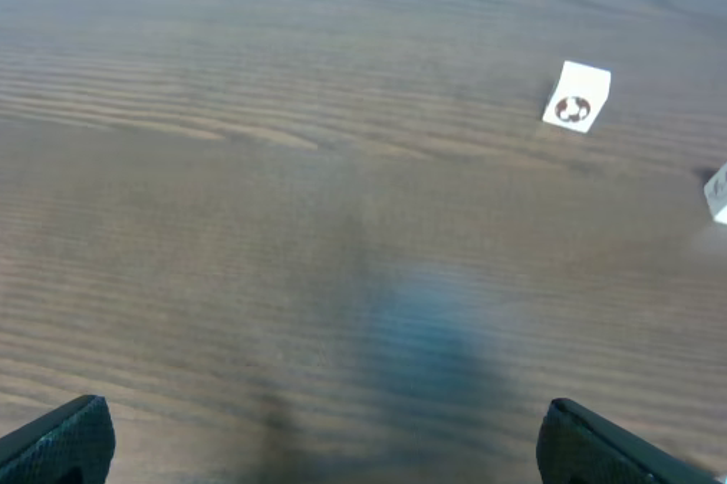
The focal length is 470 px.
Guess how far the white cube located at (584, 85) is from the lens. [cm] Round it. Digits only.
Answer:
30
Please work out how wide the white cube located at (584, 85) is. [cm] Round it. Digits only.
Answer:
3
